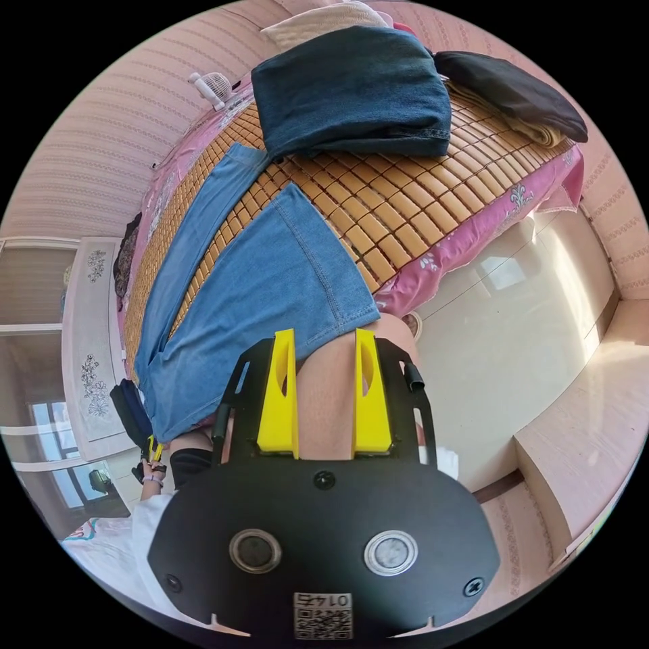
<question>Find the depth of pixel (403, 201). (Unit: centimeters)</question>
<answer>15.6 cm.</answer>
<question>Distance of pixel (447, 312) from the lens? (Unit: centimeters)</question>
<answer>51.0 cm.</answer>
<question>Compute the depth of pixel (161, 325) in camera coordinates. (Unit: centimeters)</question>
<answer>38.5 cm.</answer>
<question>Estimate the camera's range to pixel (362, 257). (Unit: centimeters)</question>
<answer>18.3 cm.</answer>
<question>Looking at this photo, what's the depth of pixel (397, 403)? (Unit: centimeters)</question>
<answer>7.2 cm.</answer>
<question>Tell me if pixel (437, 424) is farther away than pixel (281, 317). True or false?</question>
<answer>True.</answer>
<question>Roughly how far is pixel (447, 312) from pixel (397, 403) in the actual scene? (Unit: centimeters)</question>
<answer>56.5 cm.</answer>
